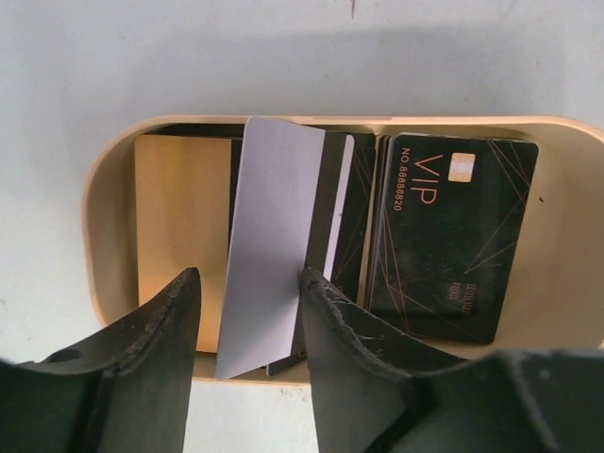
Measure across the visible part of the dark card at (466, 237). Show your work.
Actual size ≈ 5.5 cm
Edges: (376, 218), (515, 248)
Size in the image = √((515 - 376)² + (248 - 218)²) = 142 px
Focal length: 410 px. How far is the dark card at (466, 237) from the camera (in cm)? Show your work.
Depth = focal length × actual size / size in the image = 410 × 5.5 / 142 = 15.9 cm
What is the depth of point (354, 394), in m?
0.065
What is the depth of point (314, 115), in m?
0.171
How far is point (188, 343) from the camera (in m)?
0.111
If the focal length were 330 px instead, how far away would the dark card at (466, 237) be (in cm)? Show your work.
Depth = focal length × actual size / size in the image = 330 × 5.5 / 142 = 12.8 cm
